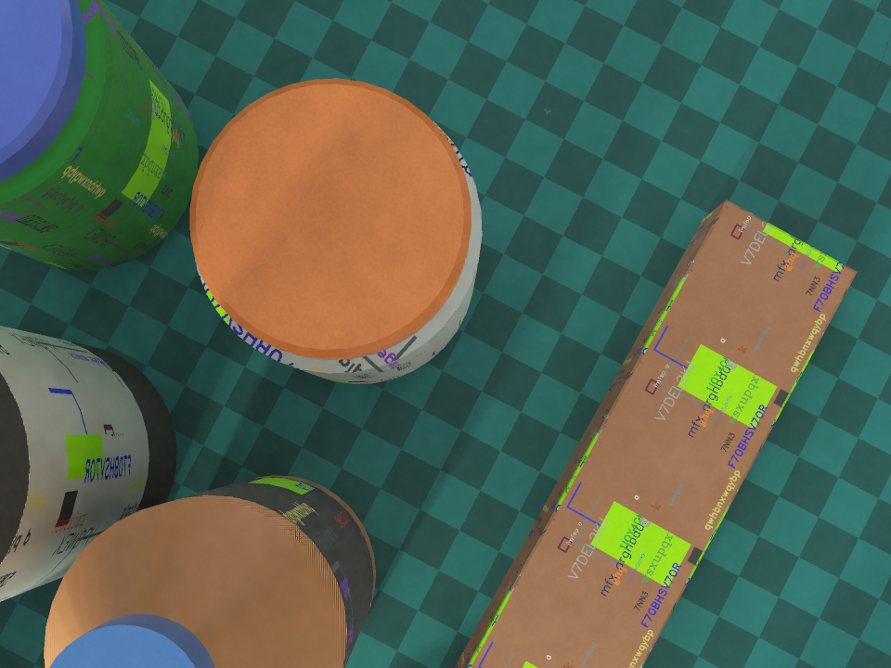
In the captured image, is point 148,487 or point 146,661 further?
point 148,487

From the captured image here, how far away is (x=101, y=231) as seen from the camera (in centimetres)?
37.4

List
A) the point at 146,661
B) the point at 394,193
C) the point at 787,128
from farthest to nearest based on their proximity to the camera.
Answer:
1. the point at 787,128
2. the point at 394,193
3. the point at 146,661

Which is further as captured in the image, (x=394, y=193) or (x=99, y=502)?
(x=99, y=502)

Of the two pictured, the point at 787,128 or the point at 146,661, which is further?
the point at 787,128

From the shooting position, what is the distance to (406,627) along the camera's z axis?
1.380 feet

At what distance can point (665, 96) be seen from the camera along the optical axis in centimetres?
43.3

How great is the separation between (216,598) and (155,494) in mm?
155

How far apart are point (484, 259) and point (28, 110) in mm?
179

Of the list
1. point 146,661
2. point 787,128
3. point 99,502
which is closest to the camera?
point 146,661

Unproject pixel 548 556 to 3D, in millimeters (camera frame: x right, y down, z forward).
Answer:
(32, 68, 385)

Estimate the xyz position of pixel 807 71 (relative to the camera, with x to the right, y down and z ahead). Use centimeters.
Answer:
(12.5, -9.1, 43.4)

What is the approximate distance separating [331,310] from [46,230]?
92 mm

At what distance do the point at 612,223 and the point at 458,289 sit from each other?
0.379 ft

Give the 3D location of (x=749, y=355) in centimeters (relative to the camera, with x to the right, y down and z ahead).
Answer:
(9.4, 0.7, 38.9)

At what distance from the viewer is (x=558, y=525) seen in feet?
1.26

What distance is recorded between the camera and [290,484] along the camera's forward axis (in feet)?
1.26

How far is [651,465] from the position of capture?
0.39 meters

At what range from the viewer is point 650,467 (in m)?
0.39

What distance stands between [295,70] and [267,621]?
23.0 centimetres

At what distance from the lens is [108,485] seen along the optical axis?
1.117ft

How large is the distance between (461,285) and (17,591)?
0.14 metres

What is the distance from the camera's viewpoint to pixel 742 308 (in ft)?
1.28
